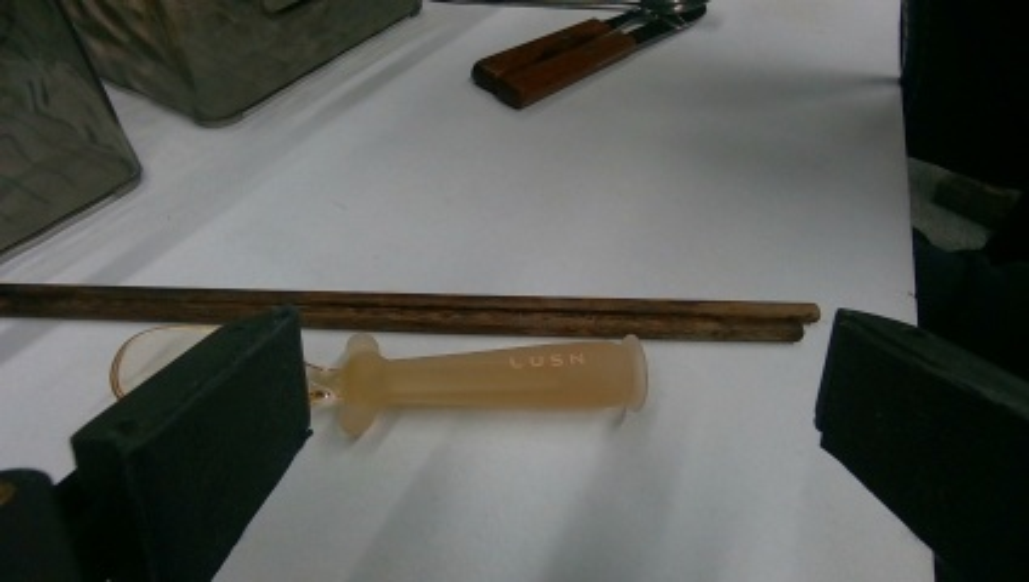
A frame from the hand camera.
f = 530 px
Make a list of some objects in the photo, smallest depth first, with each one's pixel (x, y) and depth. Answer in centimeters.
translucent amber plastic spoon: [571, 374], 13.8 cm
brown wooden chopstick: [544, 316], 16.5 cm
wooden handled utensil: [522, 76], 24.2 cm

